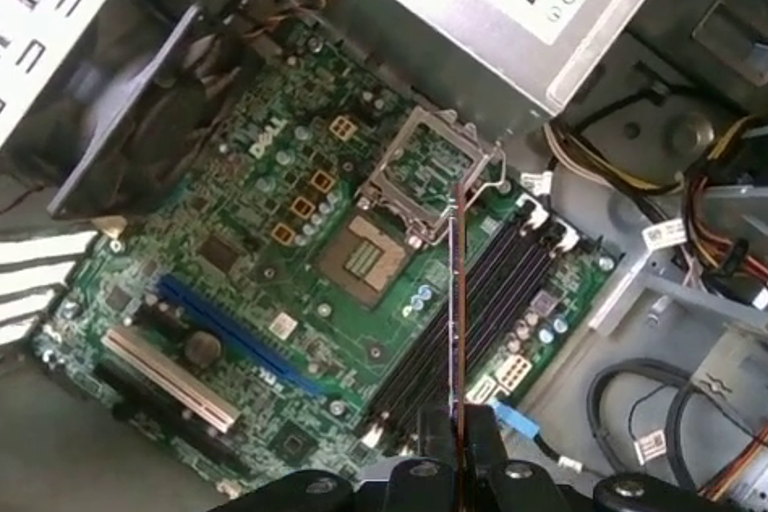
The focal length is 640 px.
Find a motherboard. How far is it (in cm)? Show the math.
Position in the image: (261, 324)
Endpoints: (196, 468), (459, 123)
Apparent span = √((459 - 196)² + (468 - 123)²) = 434 px
Physical span ≈ 24.7 cm
Depth = focal length × physical span / apparent span = 640 × 24.7 / 434 = 36.4 cm
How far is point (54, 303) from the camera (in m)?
0.364
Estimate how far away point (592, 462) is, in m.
0.374
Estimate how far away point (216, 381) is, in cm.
36.6
